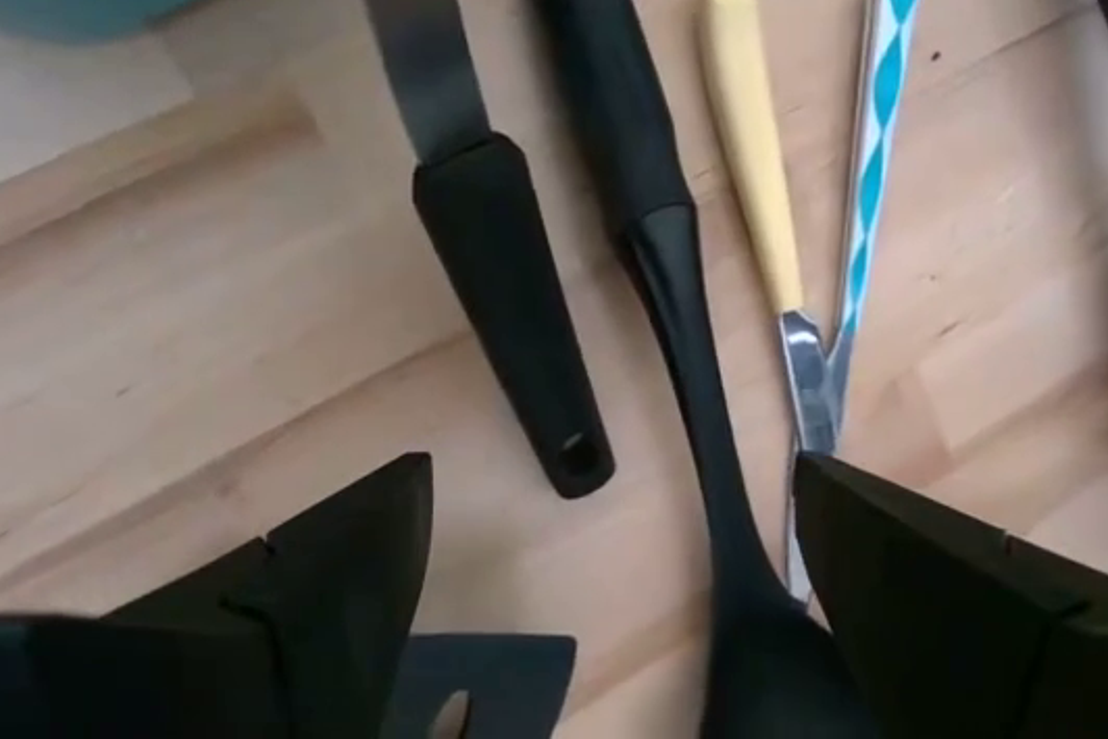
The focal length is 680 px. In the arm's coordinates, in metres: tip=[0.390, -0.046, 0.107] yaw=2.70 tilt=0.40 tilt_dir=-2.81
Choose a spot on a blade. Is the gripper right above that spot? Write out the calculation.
Blade: pixel (436, 59)
Where the gripper would land: (486, 405)
Gap right in the picture ≈ -0.023 m
Gap up in the picture ≈ 0.081 m
Picture right, in the arm's axes = (cos(yaw), sin(yaw)) = (cos(2.70), sin(2.70)) = (-0.904, 0.427)
Picture up, in the arm's axes = (-sin(yaw), cos(yaw)) = (-0.427, -0.904)
Move = gap right × picture right + gap up × picture up = -0.023 × (-0.904, 0.427) + 0.081 × (-0.427, -0.904) = (-0.014, -0.083) m
New position = tip + move = (0.390, -0.046) + (-0.014, -0.083) = (0.376, -0.129) m
Length of the move = √((-0.014)² + (-0.083)²) = 0.084 m
Lined up (within 0.02 m)? 0.084 ≥ 0.02, so no
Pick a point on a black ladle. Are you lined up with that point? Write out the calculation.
Black ladle: pixel (784, 694)
Where the gripper would land: (486, 405)
Gap right in the picture ≈ 0.098 m
Gap up in the picture ≈ -0.101 m
Picture right, in the arm's axes = (cos(yaw), sin(yaw)) = (cos(2.70), sin(2.70)) = (-0.904, 0.427)
Picture up, in the arm's axes = (-sin(yaw), cos(yaw)) = (-0.427, -0.904)
Move = gap right × picture right + gap up × picture up = 0.098 × (-0.904, 0.427) + (-0.101) × (-0.427, -0.904) = (-0.045, 0.133) m
New position = tip + move = (0.390, -0.046) + (-0.045, 0.133) = (0.345, 0.087) m
Length of the move = √((-0.045)² + 0.133²) = 0.140 m
Lined up (within 0.02 m)? 0.140 ≥ 0.02, so no
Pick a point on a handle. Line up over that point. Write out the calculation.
Handle: pixel (732, 34)
Where the gripper would land: (486, 405)
Gap right in the picture ≈ 0.075 m
Gap up in the picture ≈ 0.117 m
Picture right, in the arm's axes = (cos(yaw), sin(yaw)) = (cos(2.70), sin(2.70)) = (-0.904, 0.427)
Picture up, in the arm's axes = (-sin(yaw), cos(yaw)) = (-0.427, -0.904)
Move = gap right × picture right + gap up × picture up = 0.075 × (-0.904, 0.427) + 0.117 × (-0.427, -0.904) = (-0.118, -0.074) m
New position = tip + move = (0.390, -0.046) + (-0.118, -0.074) = (0.272, -0.120) m
Length of the move = √((-0.118)² + (-0.074)²) = 0.139 m
Lined up before moving (within 0.02 m)? 0.139 ≥ 0.02, so no
